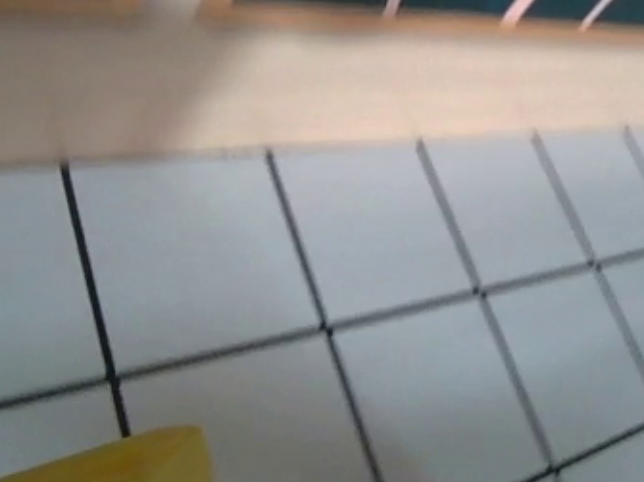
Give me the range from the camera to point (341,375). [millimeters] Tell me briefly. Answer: It's roughly 363 millimeters from the lens.
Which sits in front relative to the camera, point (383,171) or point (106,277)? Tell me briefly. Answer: The nearer one is point (106,277).
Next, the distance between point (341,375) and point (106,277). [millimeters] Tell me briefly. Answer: 114 millimeters
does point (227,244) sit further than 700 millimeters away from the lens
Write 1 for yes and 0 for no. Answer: 0
